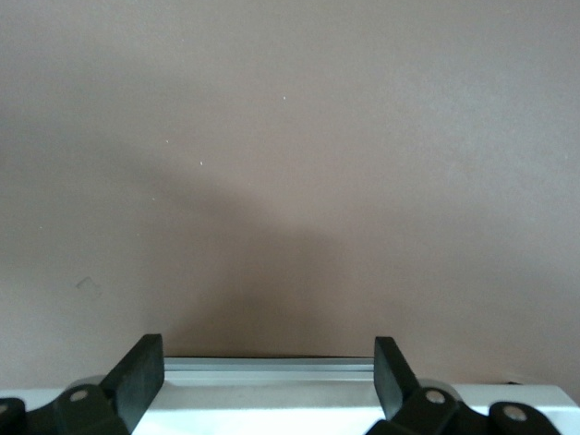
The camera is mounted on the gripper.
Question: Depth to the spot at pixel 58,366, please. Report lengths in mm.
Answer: roughly 406 mm

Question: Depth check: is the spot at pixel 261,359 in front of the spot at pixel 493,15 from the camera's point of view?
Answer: nope

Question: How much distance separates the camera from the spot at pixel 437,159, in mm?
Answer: roughly 330 mm

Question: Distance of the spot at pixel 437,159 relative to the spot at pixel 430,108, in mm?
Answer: roughly 46 mm

